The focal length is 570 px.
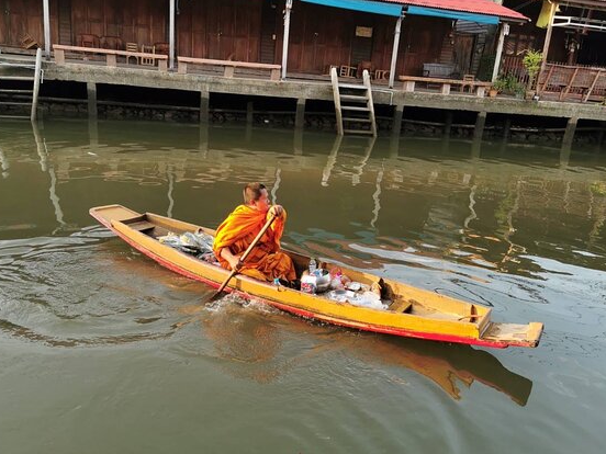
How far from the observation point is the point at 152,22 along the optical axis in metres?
17.8

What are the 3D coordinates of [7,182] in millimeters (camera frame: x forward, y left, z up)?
(9412, 4845, 727)

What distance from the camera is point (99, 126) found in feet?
49.6

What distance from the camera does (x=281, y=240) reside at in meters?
7.71

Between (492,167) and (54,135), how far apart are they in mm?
10615

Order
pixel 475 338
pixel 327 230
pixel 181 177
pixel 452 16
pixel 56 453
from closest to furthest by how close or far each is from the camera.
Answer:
1. pixel 56 453
2. pixel 475 338
3. pixel 327 230
4. pixel 181 177
5. pixel 452 16

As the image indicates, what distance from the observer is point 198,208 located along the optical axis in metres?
8.88

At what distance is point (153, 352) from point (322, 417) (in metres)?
1.61

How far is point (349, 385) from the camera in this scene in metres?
4.53

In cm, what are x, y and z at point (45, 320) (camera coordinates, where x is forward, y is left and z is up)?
(523, 235, -86)

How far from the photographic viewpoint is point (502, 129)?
19.0m

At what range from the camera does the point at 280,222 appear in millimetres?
5766

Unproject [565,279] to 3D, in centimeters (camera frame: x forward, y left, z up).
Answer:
(691, -325, -64)

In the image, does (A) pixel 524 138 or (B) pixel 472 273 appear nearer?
(B) pixel 472 273

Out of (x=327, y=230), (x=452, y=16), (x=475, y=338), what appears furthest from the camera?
(x=452, y=16)

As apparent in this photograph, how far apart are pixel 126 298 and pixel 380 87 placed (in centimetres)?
1324

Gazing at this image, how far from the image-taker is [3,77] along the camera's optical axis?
14.2m

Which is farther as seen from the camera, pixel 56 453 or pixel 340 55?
pixel 340 55

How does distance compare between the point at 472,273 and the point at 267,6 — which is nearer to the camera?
the point at 472,273

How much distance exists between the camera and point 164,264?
6.39 metres

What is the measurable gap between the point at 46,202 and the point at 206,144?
582cm

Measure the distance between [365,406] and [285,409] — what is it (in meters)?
0.60

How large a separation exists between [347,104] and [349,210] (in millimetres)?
8223
